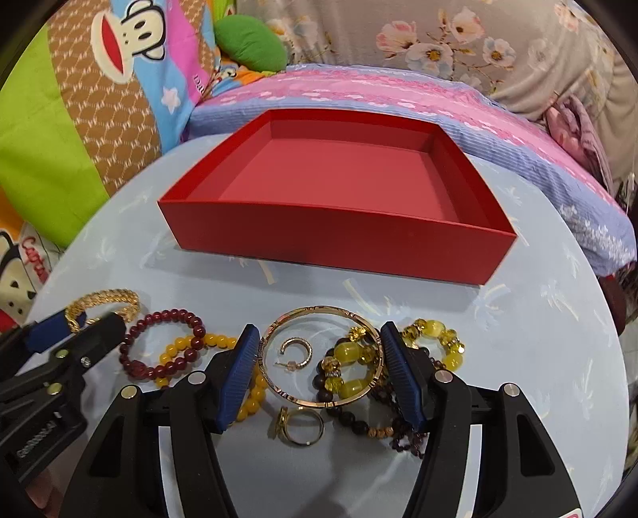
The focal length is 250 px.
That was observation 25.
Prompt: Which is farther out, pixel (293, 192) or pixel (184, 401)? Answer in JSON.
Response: {"answer": "pixel (293, 192)"}

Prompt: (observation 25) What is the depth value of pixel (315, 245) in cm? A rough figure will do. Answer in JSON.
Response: {"answer_cm": 15}

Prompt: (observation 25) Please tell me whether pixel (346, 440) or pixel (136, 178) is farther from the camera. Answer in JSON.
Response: {"answer": "pixel (136, 178)"}

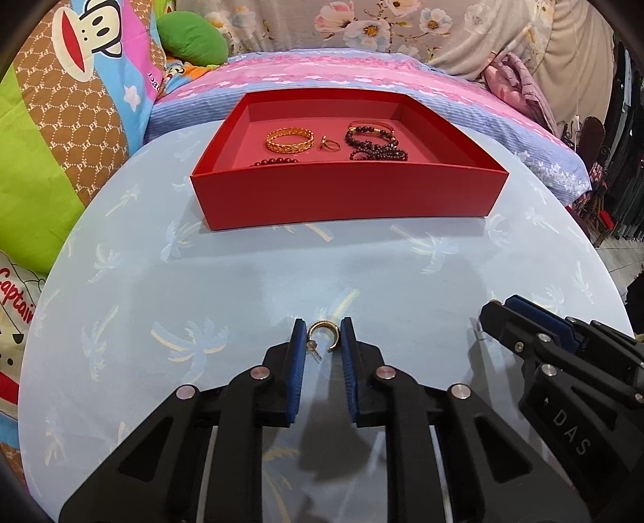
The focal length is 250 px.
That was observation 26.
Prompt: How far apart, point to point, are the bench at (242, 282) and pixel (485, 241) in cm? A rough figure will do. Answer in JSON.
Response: {"answer_cm": 19}

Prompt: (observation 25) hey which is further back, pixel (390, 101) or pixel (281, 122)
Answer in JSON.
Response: {"answer": "pixel (390, 101)"}

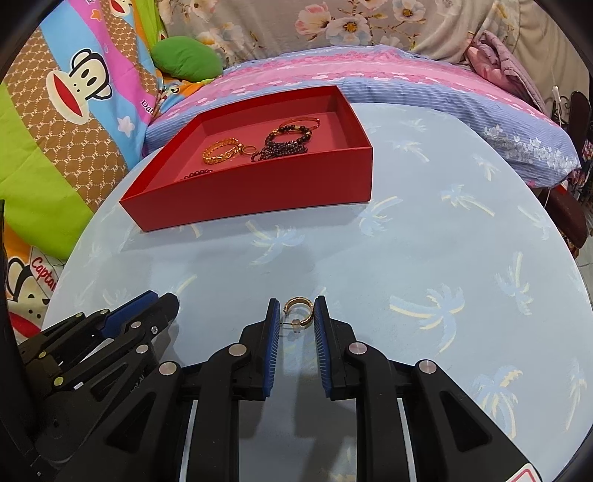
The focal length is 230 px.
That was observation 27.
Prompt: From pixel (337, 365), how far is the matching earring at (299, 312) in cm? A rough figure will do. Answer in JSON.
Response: {"answer_cm": 6}

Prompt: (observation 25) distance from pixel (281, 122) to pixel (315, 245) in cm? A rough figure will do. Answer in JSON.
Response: {"answer_cm": 25}

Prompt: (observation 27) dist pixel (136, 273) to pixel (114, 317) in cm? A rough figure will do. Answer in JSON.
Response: {"answer_cm": 9}

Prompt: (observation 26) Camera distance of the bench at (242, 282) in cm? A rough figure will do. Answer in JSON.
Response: {"answer_cm": 15}

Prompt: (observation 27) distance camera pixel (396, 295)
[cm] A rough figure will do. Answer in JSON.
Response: {"answer_cm": 13}

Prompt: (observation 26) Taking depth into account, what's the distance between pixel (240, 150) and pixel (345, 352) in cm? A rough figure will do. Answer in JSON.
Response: {"answer_cm": 25}

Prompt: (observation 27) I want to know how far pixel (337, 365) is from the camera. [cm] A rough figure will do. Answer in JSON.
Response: {"answer_cm": 7}

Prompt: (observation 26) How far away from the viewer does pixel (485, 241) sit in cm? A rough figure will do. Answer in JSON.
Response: {"answer_cm": 17}

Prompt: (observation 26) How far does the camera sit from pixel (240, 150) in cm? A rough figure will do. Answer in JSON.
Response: {"answer_cm": 25}

